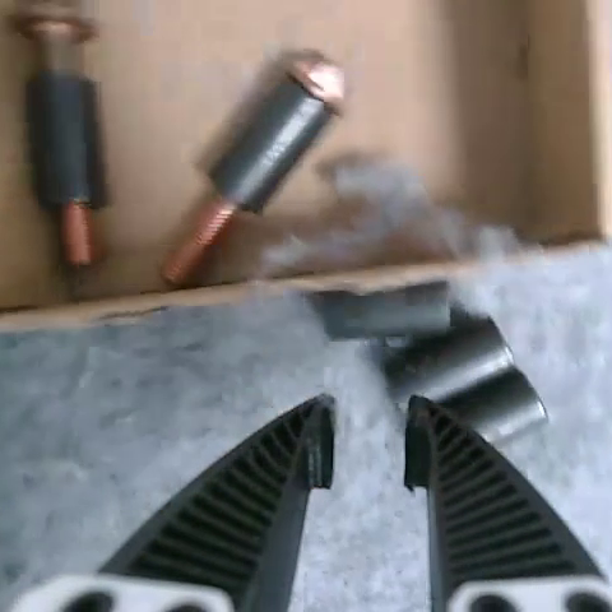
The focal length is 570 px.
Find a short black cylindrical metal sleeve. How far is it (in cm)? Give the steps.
Pixel: (290, 120)
Opposite edges: (228, 199), (309, 93)
Size in the image = sqrt((309 - 228)^2 + (199 - 93)^2) = 133 px
Actual size: about 3.8 cm
Distance from the camera = focal length * actual size / size in the image = 570 * 3.8 / 133 = 16.3 cm
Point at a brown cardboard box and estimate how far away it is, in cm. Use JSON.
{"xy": [485, 94], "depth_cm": 17.5}
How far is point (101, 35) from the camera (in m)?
0.18
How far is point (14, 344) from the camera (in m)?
0.18
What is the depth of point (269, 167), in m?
0.17
